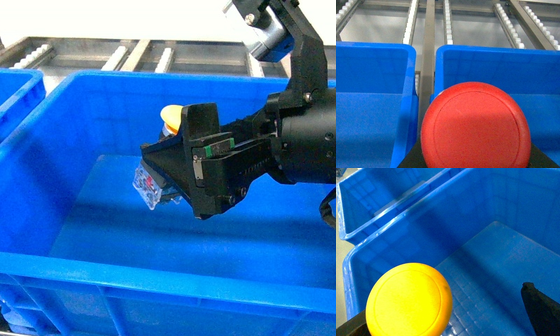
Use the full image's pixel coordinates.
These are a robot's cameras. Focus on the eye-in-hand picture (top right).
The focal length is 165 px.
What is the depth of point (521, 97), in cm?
47.0
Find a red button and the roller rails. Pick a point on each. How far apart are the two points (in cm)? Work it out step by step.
Red button: pixel (475, 125), depth ~ 6.3 cm
Roller rails: pixel (448, 16), depth ~ 79.3 cm
Difference in the image plane ~ 29.6 cm
Depth difference = 79.3 - 6.3 = 73.0 cm
Straight-line distance = sqrt(difference in the image plane**2 + depth difference**2) = sqrt(29.6**2 + 73.0**2) = 78.8 cm
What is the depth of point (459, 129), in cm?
6.3
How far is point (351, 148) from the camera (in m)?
0.342
